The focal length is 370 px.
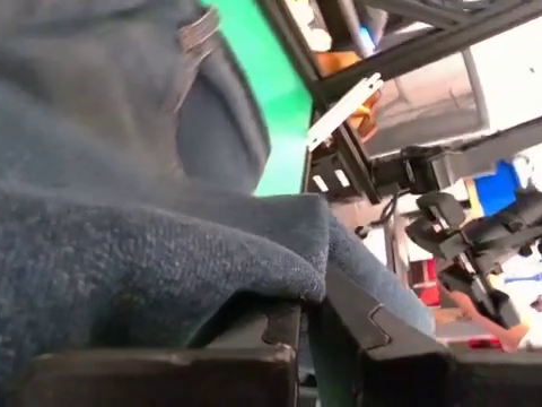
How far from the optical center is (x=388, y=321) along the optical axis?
6.6 centimetres

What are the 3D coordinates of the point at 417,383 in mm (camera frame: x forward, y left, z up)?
(40, -16, -20)

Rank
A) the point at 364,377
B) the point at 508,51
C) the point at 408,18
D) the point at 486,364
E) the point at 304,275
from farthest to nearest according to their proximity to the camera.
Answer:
the point at 508,51 → the point at 408,18 → the point at 304,275 → the point at 364,377 → the point at 486,364

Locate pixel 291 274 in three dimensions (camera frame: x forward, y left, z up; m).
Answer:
(0.078, -0.004, -0.015)

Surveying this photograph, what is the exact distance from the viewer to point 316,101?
60.2 cm

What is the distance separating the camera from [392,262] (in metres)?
2.522

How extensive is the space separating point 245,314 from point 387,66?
0.550 metres

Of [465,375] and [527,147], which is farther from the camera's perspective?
[527,147]

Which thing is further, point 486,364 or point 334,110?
point 334,110

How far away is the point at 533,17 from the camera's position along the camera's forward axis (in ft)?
1.500

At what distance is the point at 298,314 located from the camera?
69mm

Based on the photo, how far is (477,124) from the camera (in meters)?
1.222

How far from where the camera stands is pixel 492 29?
18.65 inches

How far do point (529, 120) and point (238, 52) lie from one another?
53.6 centimetres

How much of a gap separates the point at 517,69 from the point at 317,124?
10.438ft

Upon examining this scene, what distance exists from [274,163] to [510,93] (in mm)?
3288

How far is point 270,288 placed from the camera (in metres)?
0.076

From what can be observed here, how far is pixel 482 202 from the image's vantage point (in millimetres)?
2046

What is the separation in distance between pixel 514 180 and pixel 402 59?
6.110ft

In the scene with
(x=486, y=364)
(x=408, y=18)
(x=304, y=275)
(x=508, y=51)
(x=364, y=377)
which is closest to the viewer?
(x=486, y=364)

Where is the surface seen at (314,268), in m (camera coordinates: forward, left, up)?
(0.085, -0.010, -0.015)

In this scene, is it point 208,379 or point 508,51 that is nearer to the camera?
point 208,379

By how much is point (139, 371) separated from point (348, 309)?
45mm
